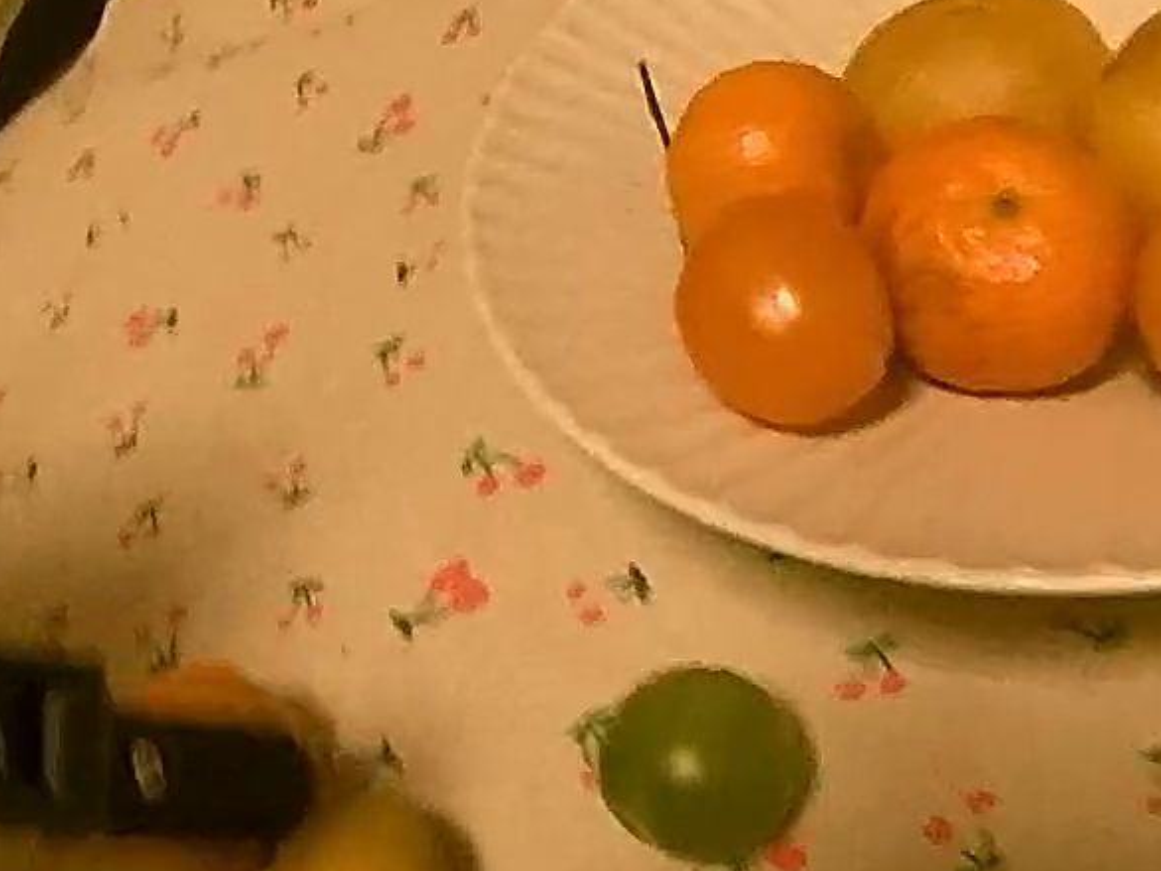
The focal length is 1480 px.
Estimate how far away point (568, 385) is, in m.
0.210
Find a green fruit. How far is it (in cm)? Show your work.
Position in the image: (703, 760)
Endpoints: (609, 718), (799, 813)
Apparent span = √((799 − 609)² + (813 − 718)²) = 212 px
Real span ≈ 2.9 cm
Depth = focal length × real span / apparent span = 1480 × 2.9 / 212 = 20.2 cm
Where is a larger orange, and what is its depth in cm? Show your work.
Position in the image: (1001, 231)
Endpoints: (965, 121), (1049, 388)
Apparent span = √((1049 − 965)² + (388 − 121)²) = 280 px
Real span ≈ 4.1 cm
Depth = focal length × real span / apparent span = 1480 × 4.1 / 280 = 21.7 cm
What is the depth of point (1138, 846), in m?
0.193
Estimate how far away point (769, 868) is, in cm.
20.4
